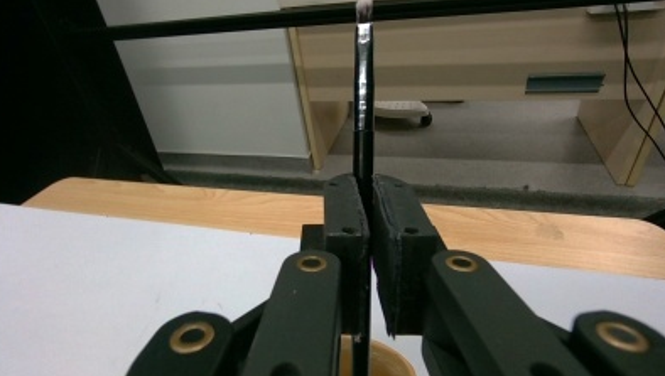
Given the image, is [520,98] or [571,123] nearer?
[520,98]

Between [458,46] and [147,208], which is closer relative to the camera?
[147,208]

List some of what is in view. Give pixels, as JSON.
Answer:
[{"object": "thin brush", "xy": [363, 90]}]

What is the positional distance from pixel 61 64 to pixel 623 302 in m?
1.631

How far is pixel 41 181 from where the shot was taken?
1274 mm

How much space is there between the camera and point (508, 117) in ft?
5.986

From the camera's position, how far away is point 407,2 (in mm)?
850

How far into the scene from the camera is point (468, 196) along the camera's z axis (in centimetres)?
136.7

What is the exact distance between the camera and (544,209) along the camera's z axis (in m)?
1.267

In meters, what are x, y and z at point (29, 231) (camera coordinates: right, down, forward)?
(-0.366, 0.053, 0.439)

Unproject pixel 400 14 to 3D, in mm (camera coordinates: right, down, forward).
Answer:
(163, -415, 866)

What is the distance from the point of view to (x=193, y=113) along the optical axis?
1.585 meters

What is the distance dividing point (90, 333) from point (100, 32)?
1.202m

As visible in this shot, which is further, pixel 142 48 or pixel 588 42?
pixel 142 48

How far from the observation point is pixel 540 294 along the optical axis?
284mm

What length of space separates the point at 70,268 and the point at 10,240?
125 millimetres

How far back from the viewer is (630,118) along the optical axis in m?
1.224

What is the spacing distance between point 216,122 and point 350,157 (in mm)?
610
